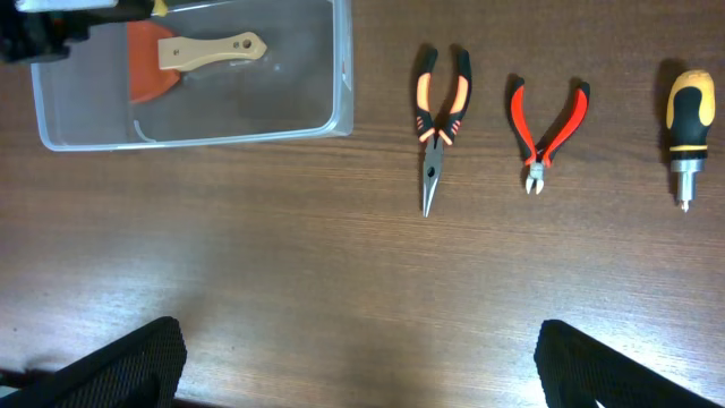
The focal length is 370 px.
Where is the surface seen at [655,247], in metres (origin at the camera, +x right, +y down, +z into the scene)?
(0.278, 0.042, 0.342)

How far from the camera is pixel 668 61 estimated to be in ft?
1.095

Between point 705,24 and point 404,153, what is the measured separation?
28.9cm

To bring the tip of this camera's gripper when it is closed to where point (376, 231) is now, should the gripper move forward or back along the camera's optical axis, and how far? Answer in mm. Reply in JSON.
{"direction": "forward", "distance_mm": 304}

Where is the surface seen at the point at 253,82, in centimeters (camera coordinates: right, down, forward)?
(-12.2, -13.9, 42.3)

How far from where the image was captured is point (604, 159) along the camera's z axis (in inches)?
13.72

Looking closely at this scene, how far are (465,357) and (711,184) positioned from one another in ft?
0.920

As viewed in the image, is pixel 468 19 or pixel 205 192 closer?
pixel 468 19

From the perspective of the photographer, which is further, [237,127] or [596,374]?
[237,127]

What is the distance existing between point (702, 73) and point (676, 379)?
0.909 feet

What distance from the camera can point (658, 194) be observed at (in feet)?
1.114

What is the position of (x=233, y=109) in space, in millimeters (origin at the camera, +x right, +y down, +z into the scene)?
(-147, -110, 430)

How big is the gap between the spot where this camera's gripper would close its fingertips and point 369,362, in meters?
0.342

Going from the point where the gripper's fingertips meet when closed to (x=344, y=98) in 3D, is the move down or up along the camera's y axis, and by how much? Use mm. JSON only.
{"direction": "up", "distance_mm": 138}

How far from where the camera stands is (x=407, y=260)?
393 mm

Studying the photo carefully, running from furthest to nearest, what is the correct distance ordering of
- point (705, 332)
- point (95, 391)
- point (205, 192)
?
point (205, 192)
point (705, 332)
point (95, 391)

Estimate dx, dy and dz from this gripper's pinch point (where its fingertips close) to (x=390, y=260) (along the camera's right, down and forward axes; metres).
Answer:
(0.034, 0.027, 0.302)

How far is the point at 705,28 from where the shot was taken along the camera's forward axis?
1.073 ft

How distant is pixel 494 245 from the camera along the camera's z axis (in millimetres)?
373

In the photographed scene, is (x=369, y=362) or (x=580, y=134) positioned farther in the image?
(x=369, y=362)

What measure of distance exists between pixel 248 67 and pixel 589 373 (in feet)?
1.429

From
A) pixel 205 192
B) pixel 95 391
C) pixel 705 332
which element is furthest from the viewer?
pixel 205 192

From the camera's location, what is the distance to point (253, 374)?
1.441 feet

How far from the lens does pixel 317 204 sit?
0.413 m

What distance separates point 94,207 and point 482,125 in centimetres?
49.3

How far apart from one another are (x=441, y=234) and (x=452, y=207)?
0.030m

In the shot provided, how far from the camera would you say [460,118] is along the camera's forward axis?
36.3 cm
